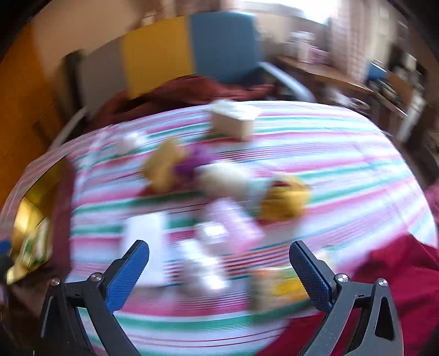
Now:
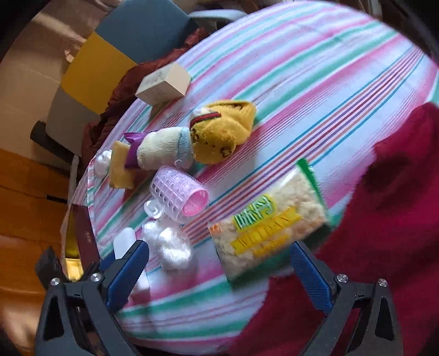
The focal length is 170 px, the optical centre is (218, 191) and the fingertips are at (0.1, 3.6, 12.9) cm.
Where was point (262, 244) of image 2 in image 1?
[295, 293]
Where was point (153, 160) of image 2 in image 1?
[216, 189]
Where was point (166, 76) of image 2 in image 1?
[242, 117]
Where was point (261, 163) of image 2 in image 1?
[302, 235]
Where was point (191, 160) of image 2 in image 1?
[253, 206]
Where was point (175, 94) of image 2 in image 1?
[238, 134]
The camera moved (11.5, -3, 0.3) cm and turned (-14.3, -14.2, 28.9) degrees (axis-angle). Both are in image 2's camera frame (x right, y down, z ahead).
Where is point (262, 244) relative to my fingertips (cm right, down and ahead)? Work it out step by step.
Same point in image 1: (295, 293)
Lens distortion: too large to triangulate
Depth by eye ≈ 12.3 cm
Right of the camera ≈ 3.4 cm
Down from the camera ≈ 4.1 cm
Offset = (right, down, depth) - fingertips = (3.4, 4.1, 12.3) - (0.1, 3.6, 12.9) = (3.3, 0.5, -0.6) cm
If I closed now, would that point be between the fingertips? maybe
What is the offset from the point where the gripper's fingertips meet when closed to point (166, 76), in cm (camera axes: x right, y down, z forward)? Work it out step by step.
Same point in image 1: (242, 117)
Lens distortion: too large to triangulate
Depth by eye ≈ 22.2 cm
Right of the camera ≈ -8.6 cm
Down from the camera ≈ -19.0 cm
Offset = (right, down, depth) - fingertips = (-8.6, -19.0, 22.2) - (0.1, 3.6, 12.9) = (-8.7, -22.6, 9.3) cm
If I closed now, would that point be between the fingertips? no
